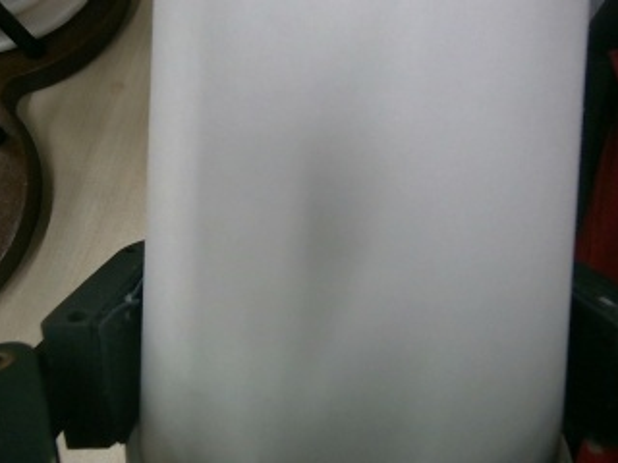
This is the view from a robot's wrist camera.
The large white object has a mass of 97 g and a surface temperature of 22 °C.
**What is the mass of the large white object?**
97 g

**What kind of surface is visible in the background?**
A light, wood-like surface.

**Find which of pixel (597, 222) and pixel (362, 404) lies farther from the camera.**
pixel (597, 222)

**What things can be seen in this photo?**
A smooth white object between dark gripper jaws, a brown item with a curved edge, part of something white, and something red at the edge.

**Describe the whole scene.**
A smooth, plain white object fills most of the view, with dark gripper parts on both sides of it. Behind it is a light, wood-like surface with a curved brown item on the left. Something red shows at the right edge.

